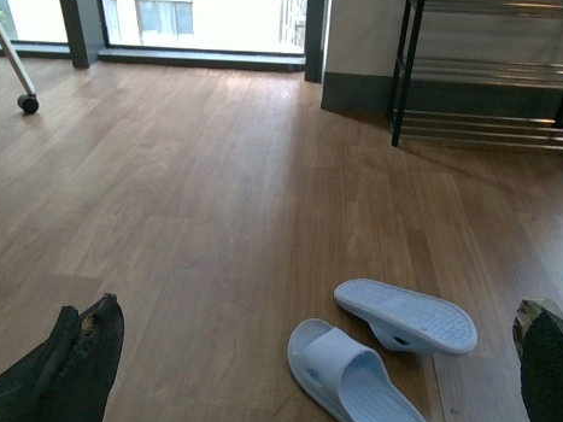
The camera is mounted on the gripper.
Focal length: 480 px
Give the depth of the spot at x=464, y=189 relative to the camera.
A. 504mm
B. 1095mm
B.

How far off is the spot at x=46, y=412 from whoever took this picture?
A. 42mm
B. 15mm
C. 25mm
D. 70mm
D.

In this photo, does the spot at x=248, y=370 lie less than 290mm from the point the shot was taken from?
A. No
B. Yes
A.

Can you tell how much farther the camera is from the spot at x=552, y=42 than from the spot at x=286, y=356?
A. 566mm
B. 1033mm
A.

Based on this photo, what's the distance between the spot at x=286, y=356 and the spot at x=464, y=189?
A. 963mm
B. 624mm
B.

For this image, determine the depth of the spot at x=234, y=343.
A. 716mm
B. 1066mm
A.

